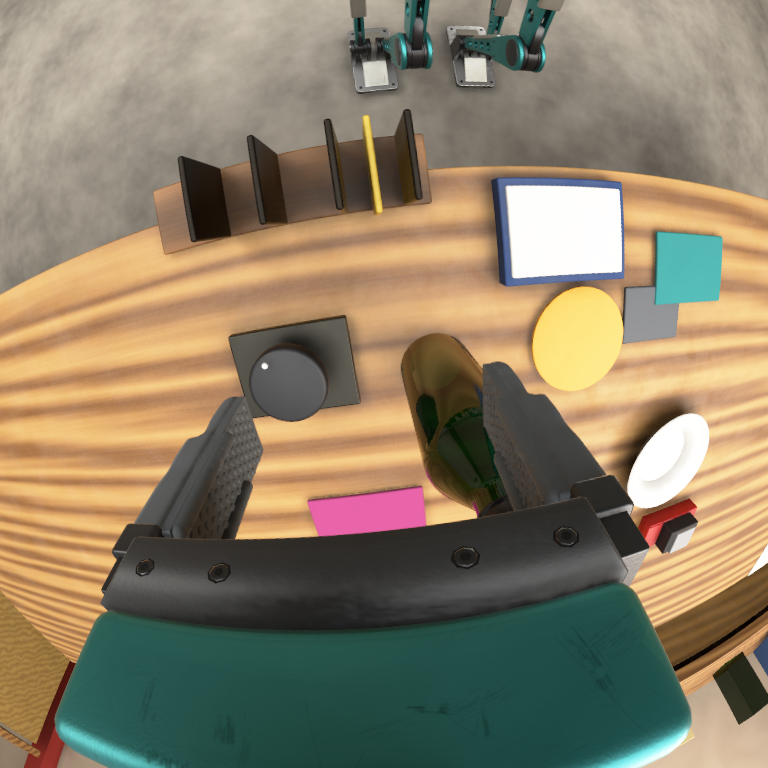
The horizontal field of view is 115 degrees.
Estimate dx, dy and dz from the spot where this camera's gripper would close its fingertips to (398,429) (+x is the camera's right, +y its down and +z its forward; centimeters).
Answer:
(2.2, 3.5, 22.9)

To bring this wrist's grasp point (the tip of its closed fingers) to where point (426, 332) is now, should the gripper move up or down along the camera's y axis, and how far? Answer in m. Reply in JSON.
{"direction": "up", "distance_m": 0.057}

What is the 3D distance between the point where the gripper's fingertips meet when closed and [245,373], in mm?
222

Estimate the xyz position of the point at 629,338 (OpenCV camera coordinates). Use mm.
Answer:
(263, -49, 349)

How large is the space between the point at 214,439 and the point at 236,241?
0.786ft

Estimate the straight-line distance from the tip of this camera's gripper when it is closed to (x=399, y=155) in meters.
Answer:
0.210

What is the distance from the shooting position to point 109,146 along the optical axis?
80.8 centimetres

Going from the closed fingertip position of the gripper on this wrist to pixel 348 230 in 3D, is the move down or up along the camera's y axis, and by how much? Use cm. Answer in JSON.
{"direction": "up", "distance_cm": 14.0}

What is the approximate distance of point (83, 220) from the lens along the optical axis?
891mm

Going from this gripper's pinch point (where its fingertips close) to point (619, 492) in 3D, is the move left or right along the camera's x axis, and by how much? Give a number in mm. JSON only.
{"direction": "right", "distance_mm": 60}

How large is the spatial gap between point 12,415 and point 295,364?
45.1 cm

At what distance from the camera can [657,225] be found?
1.000 ft

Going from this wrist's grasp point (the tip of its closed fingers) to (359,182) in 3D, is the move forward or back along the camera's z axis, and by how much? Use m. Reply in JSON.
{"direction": "forward", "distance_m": 0.127}

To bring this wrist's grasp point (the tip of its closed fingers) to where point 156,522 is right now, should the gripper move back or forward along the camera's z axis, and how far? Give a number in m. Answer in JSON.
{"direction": "back", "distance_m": 0.070}

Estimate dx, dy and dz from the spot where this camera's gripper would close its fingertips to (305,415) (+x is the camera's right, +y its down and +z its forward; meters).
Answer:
(-0.059, 0.016, 0.166)

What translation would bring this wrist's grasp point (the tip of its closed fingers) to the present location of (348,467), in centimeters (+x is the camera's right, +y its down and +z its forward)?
(-3.0, 7.8, 24.5)

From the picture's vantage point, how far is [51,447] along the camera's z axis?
37.2cm

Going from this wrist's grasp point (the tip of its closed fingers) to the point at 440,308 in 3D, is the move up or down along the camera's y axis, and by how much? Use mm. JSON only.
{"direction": "up", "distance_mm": 78}

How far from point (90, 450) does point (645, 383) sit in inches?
26.87

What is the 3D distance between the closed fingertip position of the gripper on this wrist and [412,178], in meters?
0.155
